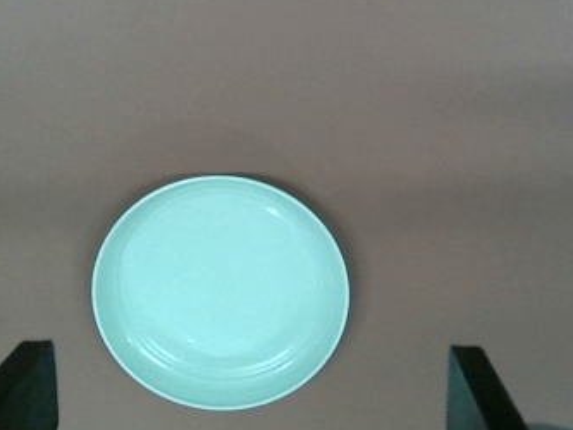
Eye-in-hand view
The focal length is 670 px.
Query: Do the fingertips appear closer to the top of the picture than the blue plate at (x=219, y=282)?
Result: No
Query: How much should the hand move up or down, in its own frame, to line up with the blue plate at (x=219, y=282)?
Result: Down 0.114 meters
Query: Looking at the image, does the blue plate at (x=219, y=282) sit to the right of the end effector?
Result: No
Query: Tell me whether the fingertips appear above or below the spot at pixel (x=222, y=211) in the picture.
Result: Below
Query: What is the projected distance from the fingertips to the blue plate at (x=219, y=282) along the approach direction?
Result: Approximately 0.357 meters
